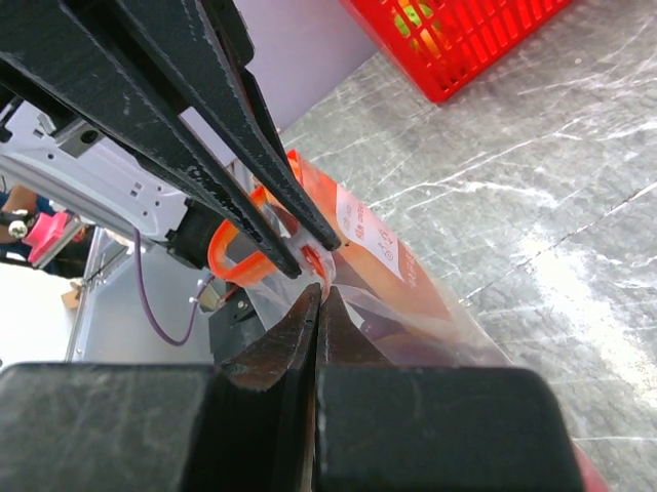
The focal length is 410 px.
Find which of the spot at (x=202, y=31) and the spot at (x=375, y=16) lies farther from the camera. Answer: the spot at (x=375, y=16)
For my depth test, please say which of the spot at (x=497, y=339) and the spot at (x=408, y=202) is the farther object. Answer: the spot at (x=408, y=202)
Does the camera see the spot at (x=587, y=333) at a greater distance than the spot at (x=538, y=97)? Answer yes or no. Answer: no
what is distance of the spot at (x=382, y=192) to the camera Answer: 53 cm
